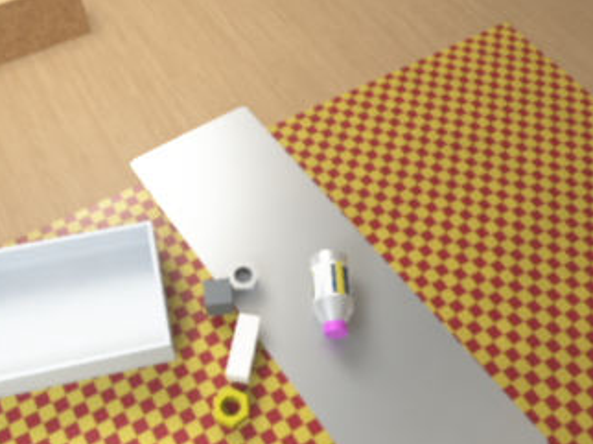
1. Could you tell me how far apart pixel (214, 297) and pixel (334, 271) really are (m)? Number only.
0.154
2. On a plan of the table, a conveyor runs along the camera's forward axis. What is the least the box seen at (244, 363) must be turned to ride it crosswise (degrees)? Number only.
81
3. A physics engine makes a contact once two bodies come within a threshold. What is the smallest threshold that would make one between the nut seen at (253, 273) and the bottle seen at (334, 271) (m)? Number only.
0.067
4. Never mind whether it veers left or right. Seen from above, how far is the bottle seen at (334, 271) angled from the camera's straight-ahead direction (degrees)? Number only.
8
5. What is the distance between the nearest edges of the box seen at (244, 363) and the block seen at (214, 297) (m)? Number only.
0.014
